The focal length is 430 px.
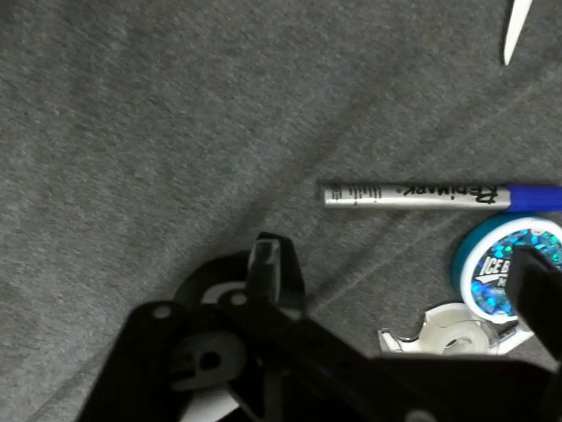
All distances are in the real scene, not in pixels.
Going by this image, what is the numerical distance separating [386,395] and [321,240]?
0.20 metres

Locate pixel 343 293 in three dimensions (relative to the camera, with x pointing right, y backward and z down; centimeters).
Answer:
(4.2, -28.6, 5.6)

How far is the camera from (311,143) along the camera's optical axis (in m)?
0.24

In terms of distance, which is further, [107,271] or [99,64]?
[107,271]

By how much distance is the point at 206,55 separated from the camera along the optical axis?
0.720ft

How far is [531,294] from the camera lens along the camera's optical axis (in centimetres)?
13.8

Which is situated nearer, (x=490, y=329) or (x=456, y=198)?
(x=456, y=198)

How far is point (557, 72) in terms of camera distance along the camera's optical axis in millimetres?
239

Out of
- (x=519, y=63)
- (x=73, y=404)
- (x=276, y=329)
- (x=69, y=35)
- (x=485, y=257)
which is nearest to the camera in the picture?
(x=276, y=329)

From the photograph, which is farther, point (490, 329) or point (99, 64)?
point (490, 329)

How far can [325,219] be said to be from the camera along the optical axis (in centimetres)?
26.2

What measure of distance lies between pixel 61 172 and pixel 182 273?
0.09m

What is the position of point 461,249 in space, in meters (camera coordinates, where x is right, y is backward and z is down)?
(0.118, -0.272, 0.025)

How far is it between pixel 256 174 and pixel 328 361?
0.17 meters

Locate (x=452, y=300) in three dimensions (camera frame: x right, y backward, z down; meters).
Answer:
(0.122, -0.296, 0.064)

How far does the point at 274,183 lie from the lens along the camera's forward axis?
9.85 inches

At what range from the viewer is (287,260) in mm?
211

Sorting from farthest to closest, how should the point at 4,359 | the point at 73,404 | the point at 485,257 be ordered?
the point at 73,404, the point at 4,359, the point at 485,257

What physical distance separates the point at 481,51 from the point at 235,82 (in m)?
0.14

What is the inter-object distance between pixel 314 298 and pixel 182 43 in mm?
171

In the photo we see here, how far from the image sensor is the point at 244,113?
233 mm

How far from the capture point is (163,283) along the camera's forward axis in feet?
0.88

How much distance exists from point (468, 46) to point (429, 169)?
71 mm
